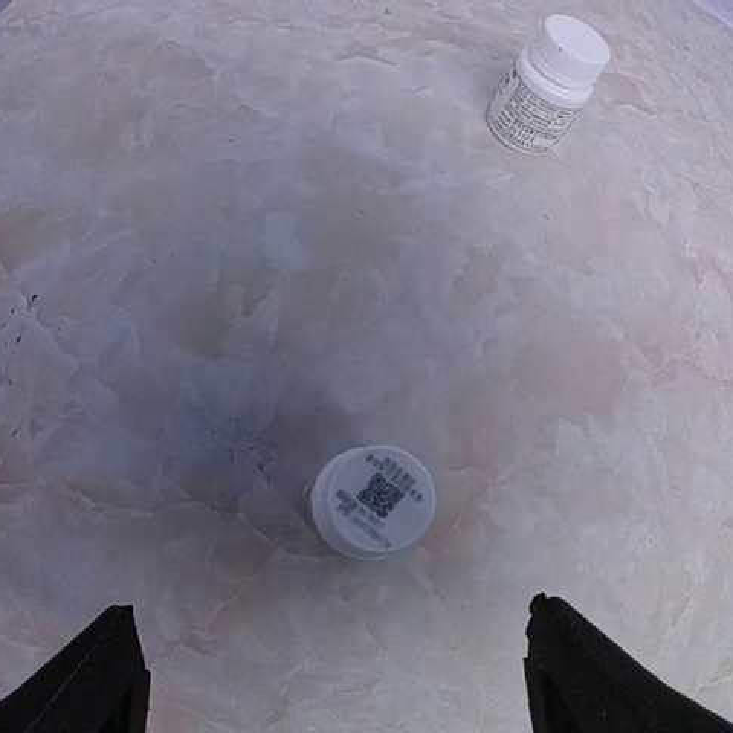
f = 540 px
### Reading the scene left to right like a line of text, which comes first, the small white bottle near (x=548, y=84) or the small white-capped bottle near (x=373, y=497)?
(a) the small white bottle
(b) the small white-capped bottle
(b)

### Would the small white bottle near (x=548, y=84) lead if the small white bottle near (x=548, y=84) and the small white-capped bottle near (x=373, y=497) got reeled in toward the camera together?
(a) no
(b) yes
(a)

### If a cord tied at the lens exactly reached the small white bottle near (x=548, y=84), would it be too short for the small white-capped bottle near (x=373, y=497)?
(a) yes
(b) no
(b)

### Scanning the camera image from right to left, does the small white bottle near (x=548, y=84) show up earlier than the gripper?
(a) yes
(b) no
(a)

